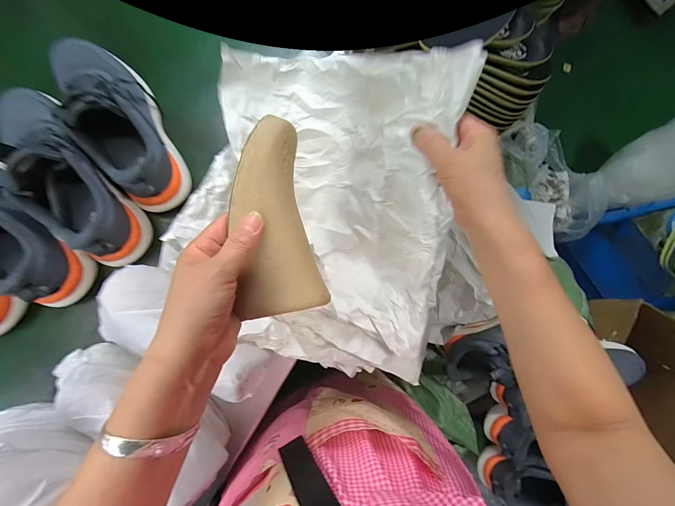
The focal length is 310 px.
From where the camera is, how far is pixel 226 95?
38.5 cm

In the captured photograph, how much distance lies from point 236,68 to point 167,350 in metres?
0.346

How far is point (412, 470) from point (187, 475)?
271 millimetres

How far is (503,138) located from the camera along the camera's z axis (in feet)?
3.003

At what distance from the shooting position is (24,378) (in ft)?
1.566

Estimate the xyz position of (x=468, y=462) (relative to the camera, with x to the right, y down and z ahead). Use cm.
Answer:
(32.7, 52.2, 75.9)

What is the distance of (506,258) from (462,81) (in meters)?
0.165

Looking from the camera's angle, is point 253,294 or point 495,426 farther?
point 495,426

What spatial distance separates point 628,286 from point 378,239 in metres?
1.181

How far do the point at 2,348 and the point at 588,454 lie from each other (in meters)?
0.732

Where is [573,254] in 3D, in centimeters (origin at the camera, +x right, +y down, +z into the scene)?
(87.9, 0.5, 113.7)

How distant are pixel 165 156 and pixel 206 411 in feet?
1.249

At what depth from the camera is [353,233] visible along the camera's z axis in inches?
16.92

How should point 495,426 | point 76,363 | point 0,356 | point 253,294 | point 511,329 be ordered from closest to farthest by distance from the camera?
point 253,294 < point 511,329 < point 76,363 < point 0,356 < point 495,426

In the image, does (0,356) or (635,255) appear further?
(635,255)

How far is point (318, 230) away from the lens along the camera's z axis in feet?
1.483

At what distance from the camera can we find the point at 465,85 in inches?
10.93

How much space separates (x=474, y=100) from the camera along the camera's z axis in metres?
0.477

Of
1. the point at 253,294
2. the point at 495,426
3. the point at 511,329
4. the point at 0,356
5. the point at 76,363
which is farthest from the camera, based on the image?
the point at 495,426

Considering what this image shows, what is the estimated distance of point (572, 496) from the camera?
232 mm

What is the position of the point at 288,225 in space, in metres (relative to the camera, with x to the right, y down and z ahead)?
(-0.042, -0.024, 0.263)

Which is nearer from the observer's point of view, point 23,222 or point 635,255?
point 23,222

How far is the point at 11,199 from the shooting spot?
39.0 centimetres
